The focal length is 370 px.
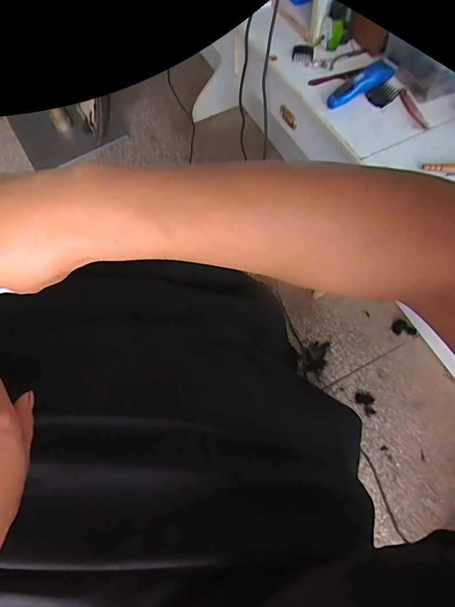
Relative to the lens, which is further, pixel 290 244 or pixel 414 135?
pixel 414 135

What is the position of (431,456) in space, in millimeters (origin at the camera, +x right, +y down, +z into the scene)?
(670, 501, 1205)

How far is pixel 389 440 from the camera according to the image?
121.3 centimetres

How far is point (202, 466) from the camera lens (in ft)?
1.499

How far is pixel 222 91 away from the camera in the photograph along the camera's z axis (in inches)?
66.78

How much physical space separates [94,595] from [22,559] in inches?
2.92

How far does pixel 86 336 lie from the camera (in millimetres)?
599

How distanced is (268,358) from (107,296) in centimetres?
34.7

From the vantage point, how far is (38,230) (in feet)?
0.579

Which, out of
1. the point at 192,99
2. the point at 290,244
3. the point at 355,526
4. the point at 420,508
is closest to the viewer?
the point at 290,244

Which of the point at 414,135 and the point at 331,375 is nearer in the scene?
the point at 414,135

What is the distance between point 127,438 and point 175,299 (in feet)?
0.842

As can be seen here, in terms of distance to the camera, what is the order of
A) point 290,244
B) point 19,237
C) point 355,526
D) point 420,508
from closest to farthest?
point 19,237 < point 290,244 < point 355,526 < point 420,508

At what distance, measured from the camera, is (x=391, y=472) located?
1179mm

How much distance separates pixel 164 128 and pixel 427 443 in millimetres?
1708

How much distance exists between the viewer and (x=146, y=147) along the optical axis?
174.0cm

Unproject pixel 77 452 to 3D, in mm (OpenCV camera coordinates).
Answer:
(-163, 162, 399)

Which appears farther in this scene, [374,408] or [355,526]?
[374,408]

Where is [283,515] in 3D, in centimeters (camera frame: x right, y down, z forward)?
(7.1, 26.8, 46.5)

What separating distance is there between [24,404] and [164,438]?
0.675 ft

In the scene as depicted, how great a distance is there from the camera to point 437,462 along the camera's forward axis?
1194mm

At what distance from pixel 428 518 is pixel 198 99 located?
74.20 inches

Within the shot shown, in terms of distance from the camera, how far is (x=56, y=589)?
32.7 centimetres
